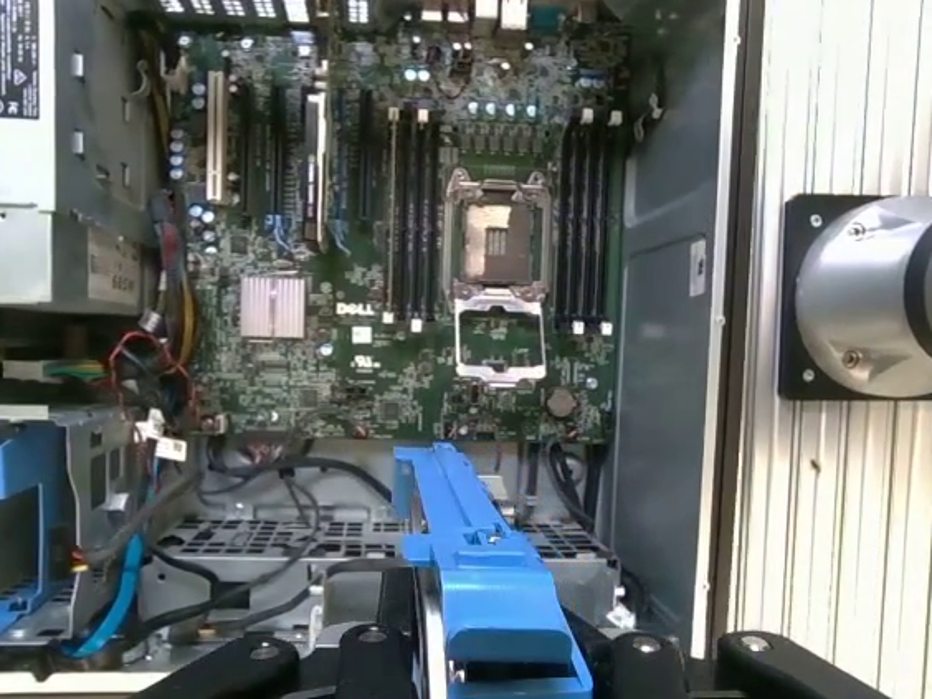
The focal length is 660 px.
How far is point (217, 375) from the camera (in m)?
0.469
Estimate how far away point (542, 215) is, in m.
0.471
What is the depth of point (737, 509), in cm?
52.9
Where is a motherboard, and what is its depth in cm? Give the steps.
Location: (399, 192)
Endpoints: (388, 436), (398, 22)
Span in the image = √((398 − 388)² + (436 − 22)²) = 414 px
True span ≈ 29.3 cm
Distance = focal length × true span ÷ span in the image = 660 × 29.3 ÷ 414 = 46.7 cm
